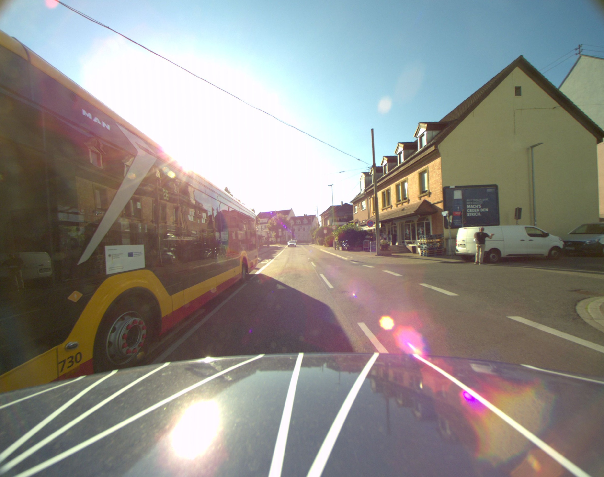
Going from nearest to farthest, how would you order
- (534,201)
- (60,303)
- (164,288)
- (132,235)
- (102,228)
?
(60,303) → (102,228) → (164,288) → (132,235) → (534,201)

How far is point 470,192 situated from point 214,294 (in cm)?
1719

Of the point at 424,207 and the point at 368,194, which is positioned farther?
the point at 368,194

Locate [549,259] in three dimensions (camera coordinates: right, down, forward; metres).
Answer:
(12.81, 1.07, 11.49)

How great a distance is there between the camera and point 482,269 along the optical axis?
10162 mm

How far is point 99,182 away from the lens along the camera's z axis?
8.38 ft

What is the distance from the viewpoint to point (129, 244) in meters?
6.10

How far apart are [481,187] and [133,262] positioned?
19.2 meters

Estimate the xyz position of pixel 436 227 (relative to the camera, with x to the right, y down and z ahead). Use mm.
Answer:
(9562, -731, 15750)

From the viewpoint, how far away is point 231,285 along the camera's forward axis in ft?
22.5

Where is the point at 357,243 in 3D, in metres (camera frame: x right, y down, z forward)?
(6.47, 0.61, 25.87)

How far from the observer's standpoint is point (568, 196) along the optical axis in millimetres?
15515

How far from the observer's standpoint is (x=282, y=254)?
27.5 m

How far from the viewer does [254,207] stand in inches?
2829

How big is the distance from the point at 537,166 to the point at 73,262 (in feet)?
76.2

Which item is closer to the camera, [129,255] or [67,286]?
[67,286]

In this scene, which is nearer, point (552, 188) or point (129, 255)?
point (129, 255)

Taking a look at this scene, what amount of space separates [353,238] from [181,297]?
2662cm

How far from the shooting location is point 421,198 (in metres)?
17.5

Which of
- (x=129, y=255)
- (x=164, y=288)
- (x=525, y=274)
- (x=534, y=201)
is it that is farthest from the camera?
(x=534, y=201)

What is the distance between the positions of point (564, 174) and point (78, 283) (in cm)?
2495

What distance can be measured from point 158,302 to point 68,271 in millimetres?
1186

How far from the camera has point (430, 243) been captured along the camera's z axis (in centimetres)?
1480
